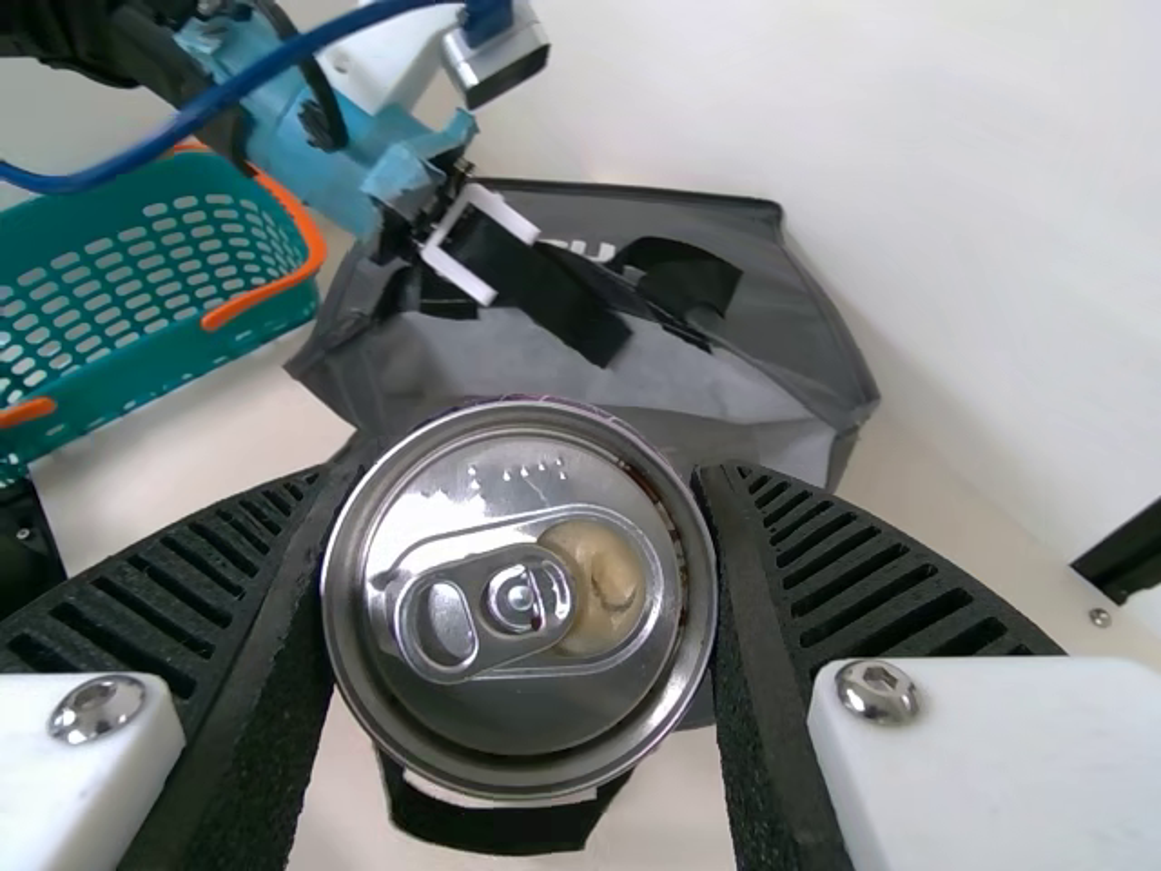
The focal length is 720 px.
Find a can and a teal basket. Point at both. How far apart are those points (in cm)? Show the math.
Can: pixel (521, 567), depth ≈ 9.4 cm
Teal basket: pixel (147, 280), depth ≈ 76.0 cm
Offset across the image ≈ 49.4 cm
Depth offset = 76.0 - 9.4 = 66.6 cm
Total distance = sqrt(offset across the image^2 + depth offset^2) = sqrt(49.4^2 + 66.6^2) = 82.9 cm
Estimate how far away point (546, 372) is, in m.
0.34
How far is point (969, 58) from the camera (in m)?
0.40
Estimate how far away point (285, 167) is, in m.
0.28
